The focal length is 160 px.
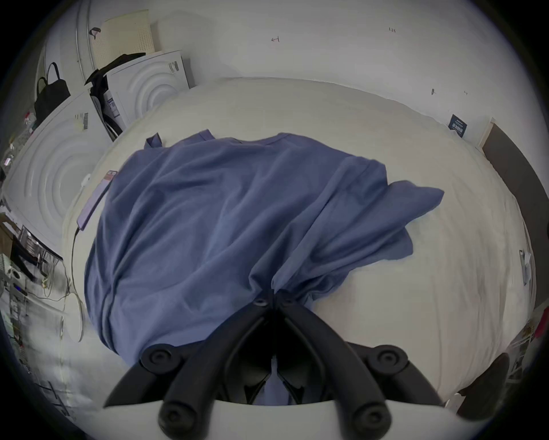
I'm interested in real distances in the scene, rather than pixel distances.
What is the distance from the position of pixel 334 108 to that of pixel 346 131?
174 millimetres

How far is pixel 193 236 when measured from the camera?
0.598 ft

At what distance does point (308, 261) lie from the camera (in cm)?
14.9

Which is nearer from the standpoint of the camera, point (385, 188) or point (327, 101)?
point (385, 188)

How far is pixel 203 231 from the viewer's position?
185 millimetres

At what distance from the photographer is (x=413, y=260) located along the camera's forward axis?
0.506 ft

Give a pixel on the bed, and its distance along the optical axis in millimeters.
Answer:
(385,312), 130 millimeters

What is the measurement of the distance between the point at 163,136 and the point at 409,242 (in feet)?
2.087

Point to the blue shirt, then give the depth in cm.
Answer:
(226, 214), 18.2 cm

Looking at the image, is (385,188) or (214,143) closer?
(385,188)

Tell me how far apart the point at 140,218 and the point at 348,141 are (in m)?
0.407

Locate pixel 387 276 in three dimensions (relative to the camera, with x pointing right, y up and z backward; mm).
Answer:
(129, -64, -151)

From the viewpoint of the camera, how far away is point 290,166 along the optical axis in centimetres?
19.7

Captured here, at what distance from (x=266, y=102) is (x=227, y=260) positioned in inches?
20.79

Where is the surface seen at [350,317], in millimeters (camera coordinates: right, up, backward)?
(76, -98, -135)

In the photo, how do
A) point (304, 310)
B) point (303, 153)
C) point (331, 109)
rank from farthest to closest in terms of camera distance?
point (331, 109) → point (303, 153) → point (304, 310)

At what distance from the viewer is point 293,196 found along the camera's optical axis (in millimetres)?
179

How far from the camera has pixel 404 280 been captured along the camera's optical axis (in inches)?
5.69

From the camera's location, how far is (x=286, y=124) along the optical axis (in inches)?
13.27
